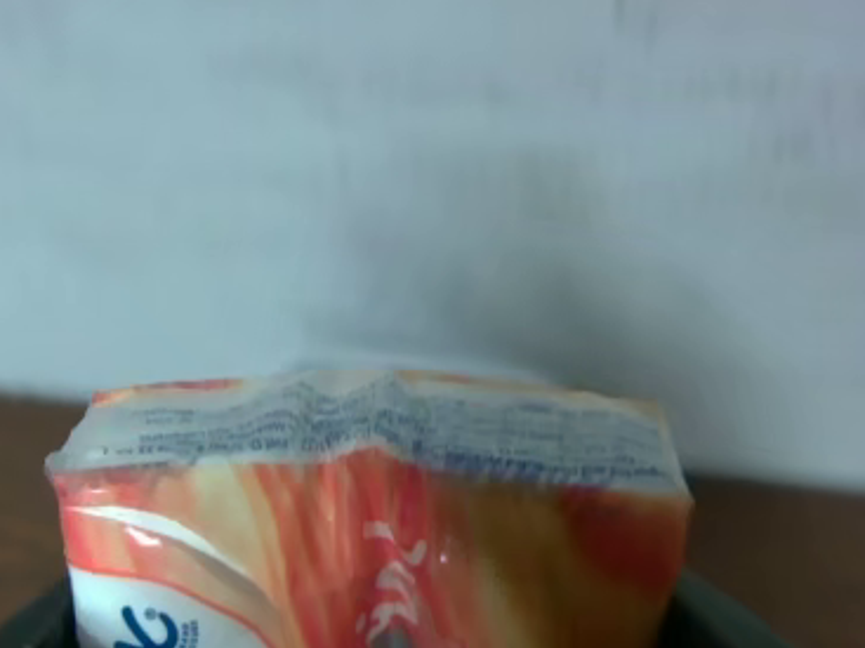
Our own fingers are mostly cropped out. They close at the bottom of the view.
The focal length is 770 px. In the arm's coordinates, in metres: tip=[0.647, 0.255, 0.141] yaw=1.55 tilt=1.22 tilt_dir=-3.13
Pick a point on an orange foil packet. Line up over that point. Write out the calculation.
Orange foil packet: at (373, 543)
Spot straight below the gripper: (347, 619)
Offset right in the image: about 0.005 m
Offset up in the image: about -0.006 m (as if seen from straight overhead; perspective puts the point's pixel above the landing spot)
Image right, in the arm's axes = (cos(yaw), sin(yaw)) = (cos(1.55), sin(1.55)) = (0.021, 1.000)
Image up, in the arm's axes = (-sin(yaw), cos(yaw)) = (-1.000, 0.021)
Move = offset right * image right + offset up * image up = 0.005 * (0.021, 1.000) + (-0.006) * (-1.000, 0.021) = (0.006, 0.005) m
Target = tip + move = (0.647, 0.255) + (0.006, 0.005) = (0.653, 0.260) m
Distance to move = sqrt(0.006^2 + 0.005^2) = 0.008 m
Lined up already (within 0.02 m)? 0.008 < 0.02, so yes
